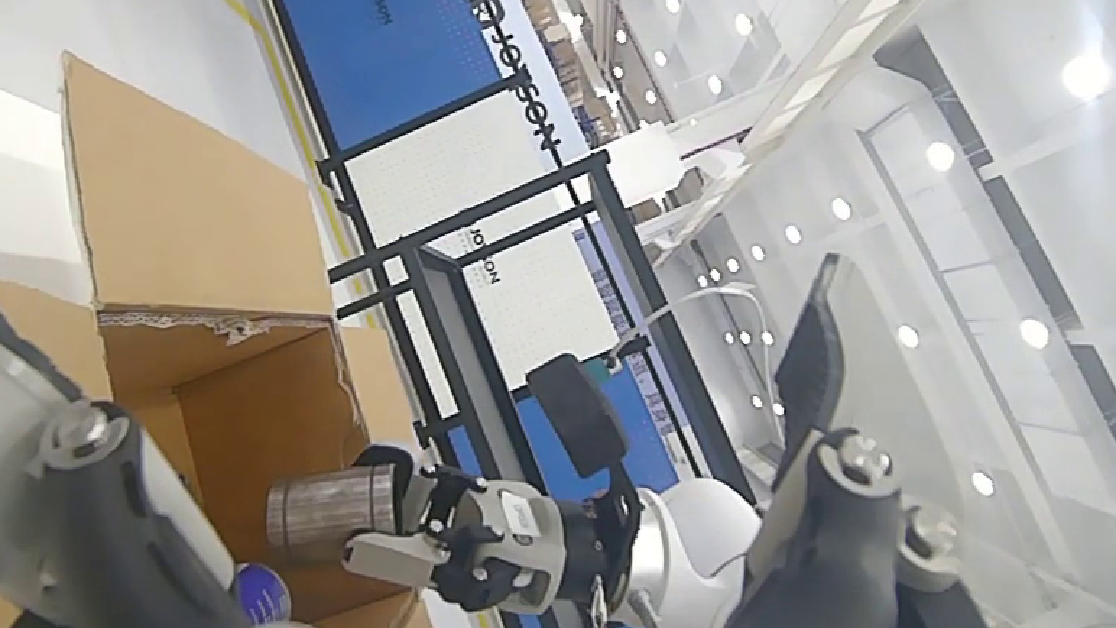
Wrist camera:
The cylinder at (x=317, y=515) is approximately 42 mm in width.
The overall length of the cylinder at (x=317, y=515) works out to 70 mm.
